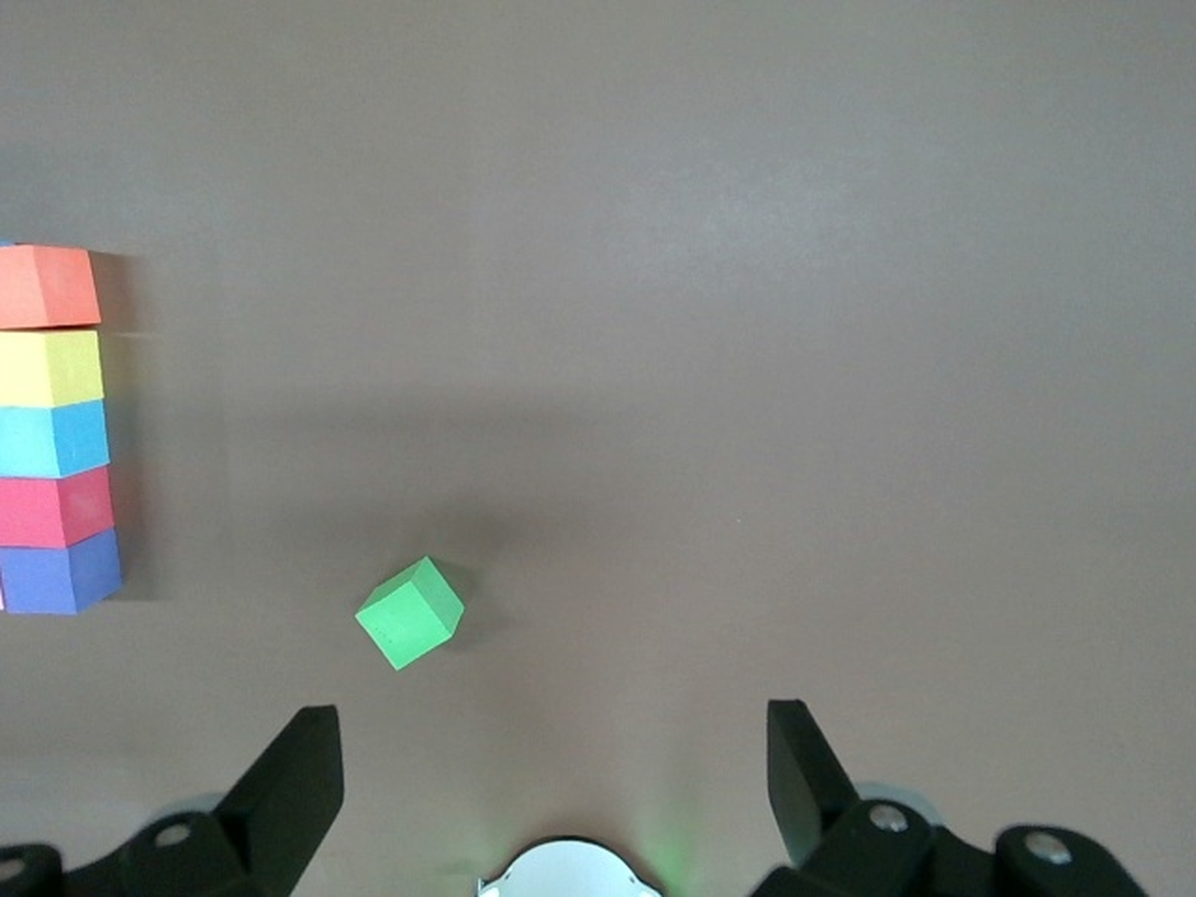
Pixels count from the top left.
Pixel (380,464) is 0 millimetres above the table.
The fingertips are 478 millimetres off the table.
